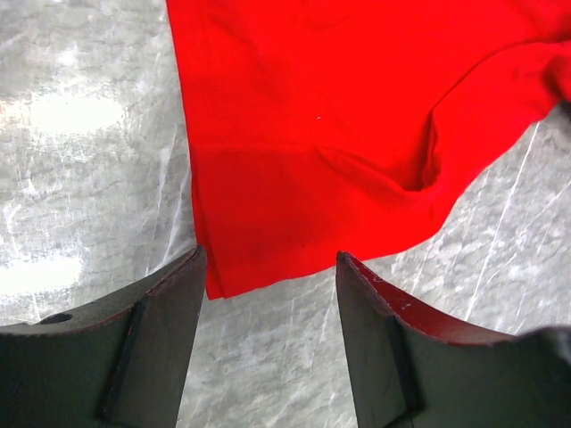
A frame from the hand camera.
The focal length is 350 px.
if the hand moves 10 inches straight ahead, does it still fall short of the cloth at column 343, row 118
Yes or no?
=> No
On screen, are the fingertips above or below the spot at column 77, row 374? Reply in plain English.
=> In the camera image, the fingertips are above the spot at column 77, row 374.
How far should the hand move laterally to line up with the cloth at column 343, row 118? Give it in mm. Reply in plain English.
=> The horizontal offset in the image from the tool tip to the cloth at column 343, row 118 is 45 millimeters right.
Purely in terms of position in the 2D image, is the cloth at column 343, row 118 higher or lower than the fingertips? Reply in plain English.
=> In the 2D image, the cloth at column 343, row 118 appears higher than the fingertips.
